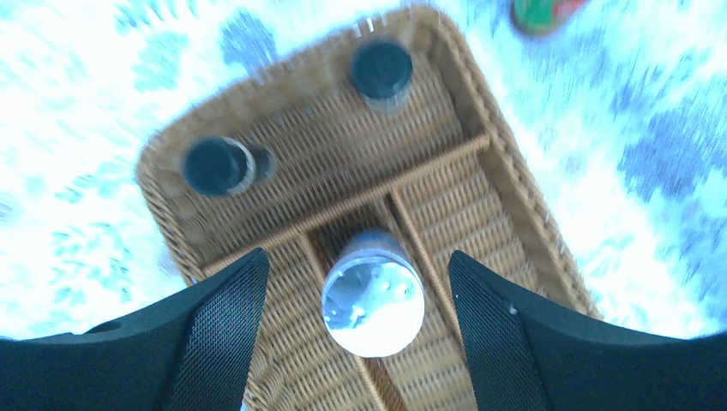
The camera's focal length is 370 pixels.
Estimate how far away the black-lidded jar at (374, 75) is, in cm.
24.1
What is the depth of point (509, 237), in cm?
34.6
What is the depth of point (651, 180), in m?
0.349
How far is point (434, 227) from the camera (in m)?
0.351
